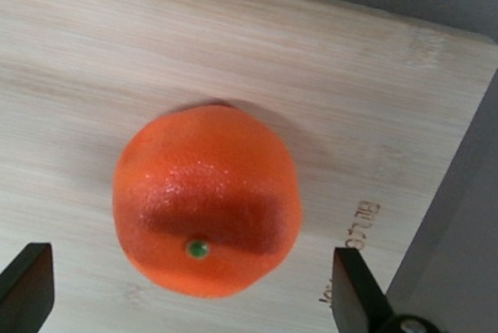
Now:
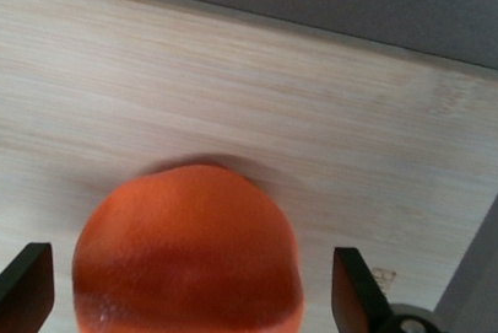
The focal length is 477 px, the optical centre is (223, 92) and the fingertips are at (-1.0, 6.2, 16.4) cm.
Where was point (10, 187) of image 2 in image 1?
[54, 129]
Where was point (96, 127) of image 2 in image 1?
[129, 75]
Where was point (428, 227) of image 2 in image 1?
[407, 165]
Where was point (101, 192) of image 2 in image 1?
[131, 133]
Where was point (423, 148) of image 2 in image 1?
[402, 94]
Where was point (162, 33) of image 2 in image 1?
out of view
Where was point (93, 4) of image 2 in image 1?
out of view
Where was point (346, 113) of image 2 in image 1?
[337, 64]
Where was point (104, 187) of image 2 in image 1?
[134, 129]
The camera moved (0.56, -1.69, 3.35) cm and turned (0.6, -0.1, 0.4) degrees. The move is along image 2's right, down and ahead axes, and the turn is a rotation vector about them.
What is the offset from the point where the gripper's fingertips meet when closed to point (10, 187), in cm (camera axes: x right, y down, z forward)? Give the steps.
Match in image 1: (54, 129)
Lens distortion: small
With the camera's turn undone = (54, 129) rotated by (-0.6, 0.1, -0.4) degrees = (55, 135)
Parallax in y = 135 - 187 = -52 px
Pixels from centre = 135 - 92 = 43 px
Depth = (focal length × move down - pixels from centre × move ahead) / parallax = (477 × (-1.69) - 43 × 3.35) / (-52) = (-806.13 - 144.05) / (-52) = -950.18 / (-52) = 18.3 cm
Right of the camera = (x - centre x) × depth / focal length = (10 - 223) × 18.3 / 477 = -8.2 cm
Down from the camera = (y - centre y) × depth / focal length = (187 - 92) × 18.3 / 477 = 3.6 cm
From the fingertips = (right, down, depth) - fingertips = (-8.2, 3.6, 18.3) - (-1.0, 6.2, 16.4) = (-7.2, -2.6, 1.9) cm
Would closing now pinch that exact spot? no
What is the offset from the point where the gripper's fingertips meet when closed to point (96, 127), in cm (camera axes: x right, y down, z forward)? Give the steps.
Match in image 1: (129, 75)
Lens distortion: small
With the camera's turn undone = (129, 75) rotated by (-0.6, 0.1, -0.4) degrees = (130, 81)
Parallax in y = 81 - 127 = -46 px
Pixels from centre = 81 - 92 = -11 px
Depth = (focal length × move down - pixels from centre × move ahead) / parallax = (477 × (-1.69) - (-11) × 3.35) / (-46) = (-806.13 - (-36.85)) / (-46) = -769.28 / (-46) = 16.7 cm
Right of the camera = (x - centre x) × depth / focal length = (96 - 223) × 16.7 / 477 = -4.4 cm
Down from the camera = (y - centre y) × depth / focal length = (127 - 92) × 16.7 / 477 = 1.2 cm
From the fingertips = (right, down, depth) - fingertips = (-4.4, 1.2, 16.7) - (-1.0, 6.2, 16.4) = (-3.4, -5.0, 0.3) cm
Would closing now pinch that exact spot? no
